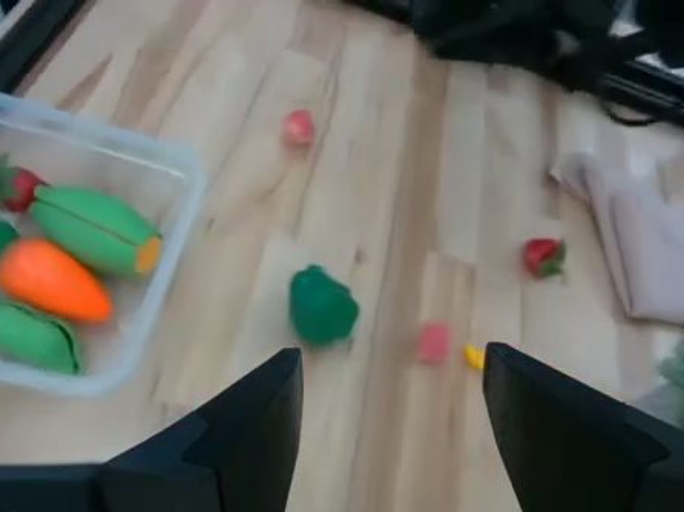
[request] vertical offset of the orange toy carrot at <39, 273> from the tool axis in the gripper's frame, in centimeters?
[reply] 4.1 down
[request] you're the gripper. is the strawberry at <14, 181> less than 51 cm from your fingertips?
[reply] Yes.
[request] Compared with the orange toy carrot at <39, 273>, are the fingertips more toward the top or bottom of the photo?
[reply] Bottom.
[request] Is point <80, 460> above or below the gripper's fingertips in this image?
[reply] Below.
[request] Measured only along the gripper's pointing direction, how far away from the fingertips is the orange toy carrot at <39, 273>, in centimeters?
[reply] 18.2
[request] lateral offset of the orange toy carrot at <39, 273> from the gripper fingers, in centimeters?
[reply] 19.4 left
